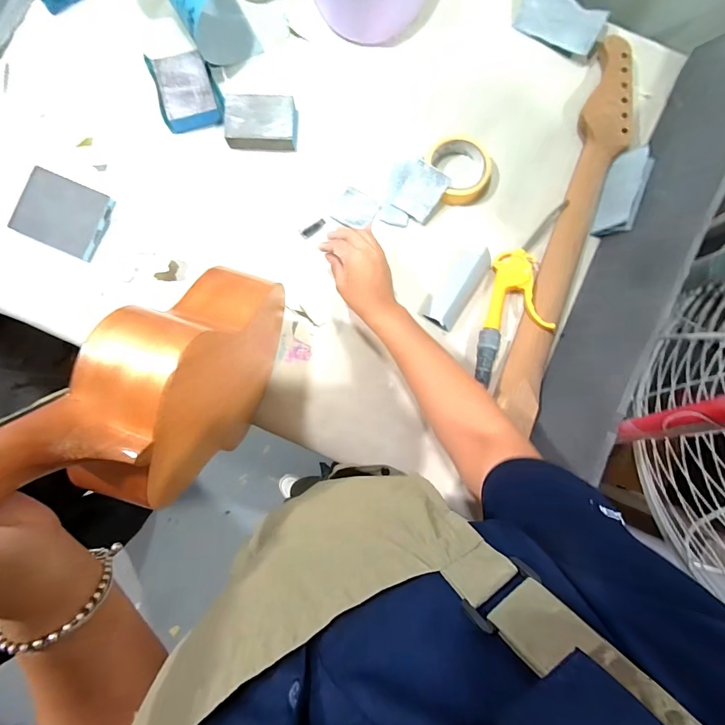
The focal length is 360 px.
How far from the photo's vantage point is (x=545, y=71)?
571 mm

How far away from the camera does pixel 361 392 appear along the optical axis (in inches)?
20.02

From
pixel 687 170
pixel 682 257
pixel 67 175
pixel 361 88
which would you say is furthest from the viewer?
pixel 361 88

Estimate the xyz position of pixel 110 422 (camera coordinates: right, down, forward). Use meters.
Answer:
(-0.165, 0.039, 0.239)

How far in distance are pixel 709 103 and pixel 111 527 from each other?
1613mm

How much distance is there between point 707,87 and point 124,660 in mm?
904

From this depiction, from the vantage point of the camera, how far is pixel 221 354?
30.2 cm

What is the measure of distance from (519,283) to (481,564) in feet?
1.35

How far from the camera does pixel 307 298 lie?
0.52 metres

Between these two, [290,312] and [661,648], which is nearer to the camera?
[661,648]

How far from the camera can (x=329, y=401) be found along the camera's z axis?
1.643 feet

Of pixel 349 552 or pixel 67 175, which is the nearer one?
pixel 349 552

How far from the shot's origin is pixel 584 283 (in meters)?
0.52

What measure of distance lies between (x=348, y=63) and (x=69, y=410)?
634 mm

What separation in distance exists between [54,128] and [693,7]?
3.267ft

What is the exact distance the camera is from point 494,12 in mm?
576

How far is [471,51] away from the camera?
23.02 inches

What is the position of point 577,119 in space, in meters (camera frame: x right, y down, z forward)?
(0.322, -0.365, 0.548)

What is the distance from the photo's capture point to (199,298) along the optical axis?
1.153ft

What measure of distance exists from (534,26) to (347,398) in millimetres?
633

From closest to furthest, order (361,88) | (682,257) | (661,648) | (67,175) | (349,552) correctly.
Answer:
1. (661,648)
2. (349,552)
3. (682,257)
4. (67,175)
5. (361,88)

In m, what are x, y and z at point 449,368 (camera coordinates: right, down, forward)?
(0.094, 0.007, 0.394)
